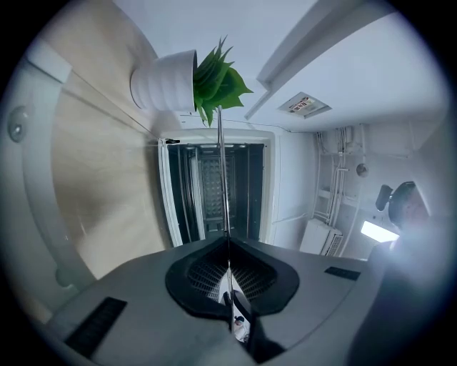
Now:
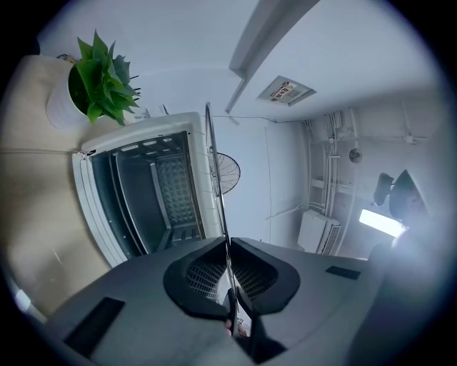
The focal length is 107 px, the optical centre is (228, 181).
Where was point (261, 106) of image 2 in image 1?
[279, 116]
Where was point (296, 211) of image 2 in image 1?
[301, 219]
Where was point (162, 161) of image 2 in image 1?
[205, 159]
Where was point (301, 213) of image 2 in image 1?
[306, 221]
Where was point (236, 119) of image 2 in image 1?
[254, 126]
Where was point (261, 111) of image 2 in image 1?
[278, 120]
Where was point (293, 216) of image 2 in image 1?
[298, 224]
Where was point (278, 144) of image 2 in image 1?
[290, 152]
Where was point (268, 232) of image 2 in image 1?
[273, 237]
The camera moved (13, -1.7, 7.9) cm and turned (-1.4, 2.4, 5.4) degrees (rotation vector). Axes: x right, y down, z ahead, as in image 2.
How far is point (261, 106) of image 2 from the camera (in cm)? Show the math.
In image 1: (279, 116)
Lens distortion: too large to triangulate
Estimated depth ≈ 120.2 cm
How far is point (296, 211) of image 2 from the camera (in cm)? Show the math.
In image 1: (301, 219)
Lens distortion: too large to triangulate
Estimated depth ≈ 206.7 cm
